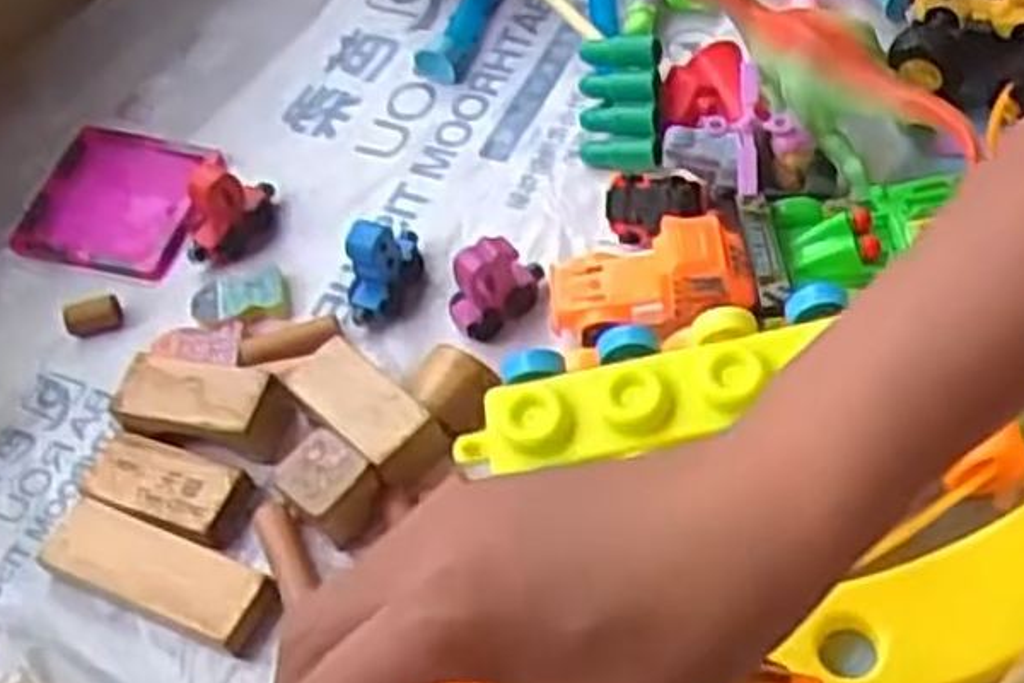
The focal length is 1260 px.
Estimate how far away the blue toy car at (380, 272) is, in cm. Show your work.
Opposite edges: (380, 218), (380, 325)
Actual size ~ 4.7 cm
Apparent size = 325 - 218 = 107 px
Distance from the camera = focal length * actual size / apparent size = 1260 * 4.7 / 107 = 55.3 cm
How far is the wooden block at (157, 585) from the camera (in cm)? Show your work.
Opposite edges: (52, 527), (264, 625)
Actual size ~ 9.0 cm
Apparent size = sqrt((264 - 52)**2 + (625 - 527)**2) = 234 px
Distance from the camera = focal length * actual size / apparent size = 1260 * 9.0 / 234 = 48.5 cm
